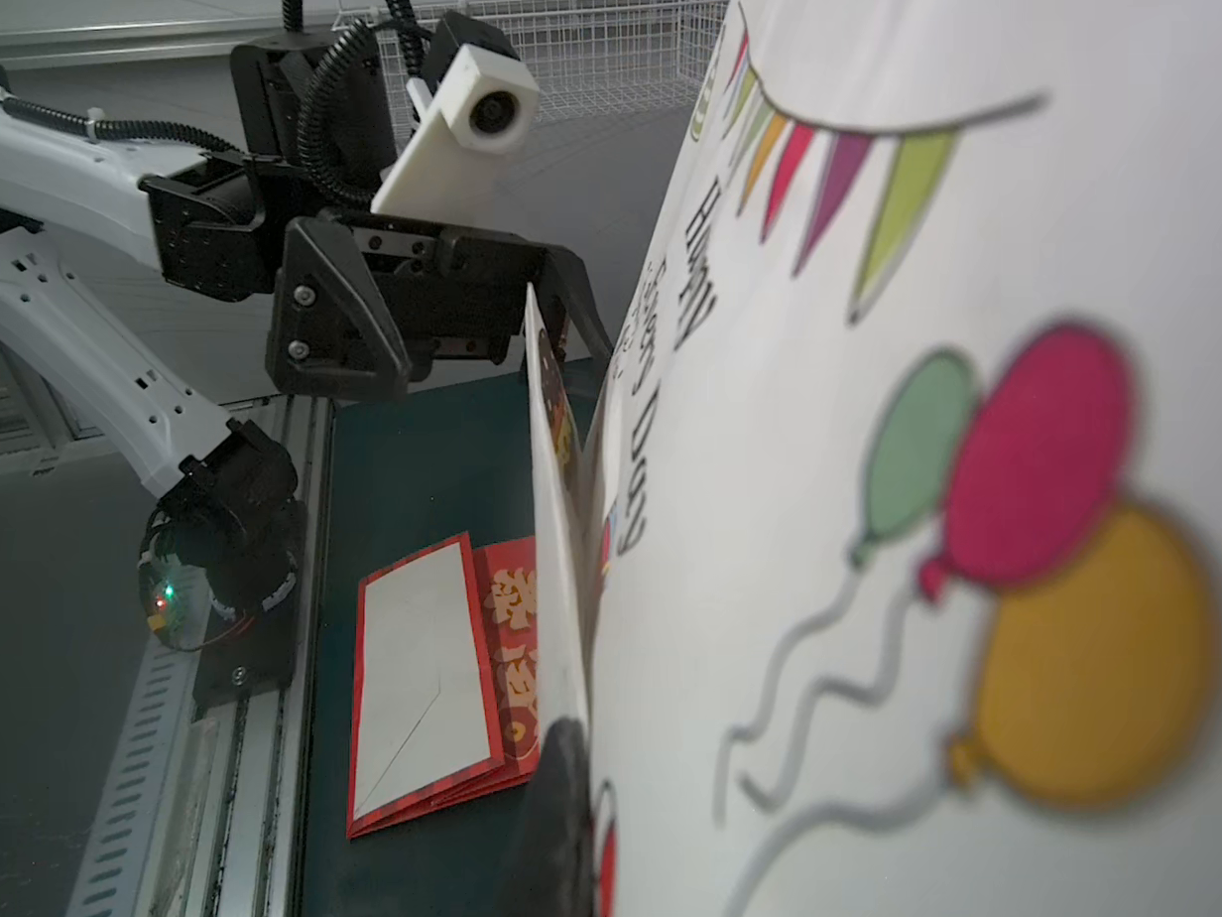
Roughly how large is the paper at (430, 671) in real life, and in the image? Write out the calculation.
Physical size ≈ 19.2 cm
Edges: (425, 797), (437, 545)
Size in the image = √((437 - 425)² + (797 - 545)²) = 252 px
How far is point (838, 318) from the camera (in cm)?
6.1
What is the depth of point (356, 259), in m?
0.255
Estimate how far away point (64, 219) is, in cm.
37.5
